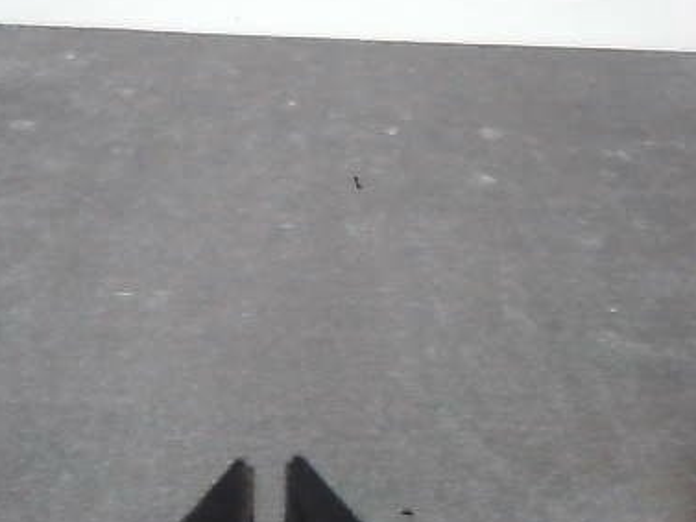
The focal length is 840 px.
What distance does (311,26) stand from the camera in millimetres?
715

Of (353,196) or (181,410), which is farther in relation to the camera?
(353,196)

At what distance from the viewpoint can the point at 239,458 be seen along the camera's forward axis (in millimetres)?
289

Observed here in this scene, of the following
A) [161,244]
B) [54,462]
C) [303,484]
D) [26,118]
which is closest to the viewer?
[303,484]

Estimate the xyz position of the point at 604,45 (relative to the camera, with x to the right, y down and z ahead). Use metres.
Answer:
(0.217, -0.184, 0.746)

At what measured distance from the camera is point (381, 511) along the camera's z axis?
0.274 m

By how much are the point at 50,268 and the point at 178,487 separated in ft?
0.501

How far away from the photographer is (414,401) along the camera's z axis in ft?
1.060

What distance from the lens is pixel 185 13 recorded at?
0.699 metres

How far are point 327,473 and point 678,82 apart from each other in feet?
1.690

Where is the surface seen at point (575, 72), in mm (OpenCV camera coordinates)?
(176, -147, 681)

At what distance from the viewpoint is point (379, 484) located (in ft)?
0.934

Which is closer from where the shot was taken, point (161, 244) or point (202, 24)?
point (161, 244)

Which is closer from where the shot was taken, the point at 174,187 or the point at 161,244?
the point at 161,244

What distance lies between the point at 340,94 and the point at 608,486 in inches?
14.95

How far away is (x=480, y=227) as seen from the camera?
450mm

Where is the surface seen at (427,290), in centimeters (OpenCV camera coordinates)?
(3.7, 1.4, 39.3)

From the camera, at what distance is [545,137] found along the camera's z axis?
22.17 inches

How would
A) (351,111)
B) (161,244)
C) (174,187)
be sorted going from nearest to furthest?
(161,244), (174,187), (351,111)

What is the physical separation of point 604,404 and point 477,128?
27.9 cm

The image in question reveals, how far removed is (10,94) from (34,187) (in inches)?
5.85

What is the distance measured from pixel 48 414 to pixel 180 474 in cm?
5.8

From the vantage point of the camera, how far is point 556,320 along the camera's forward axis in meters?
0.380
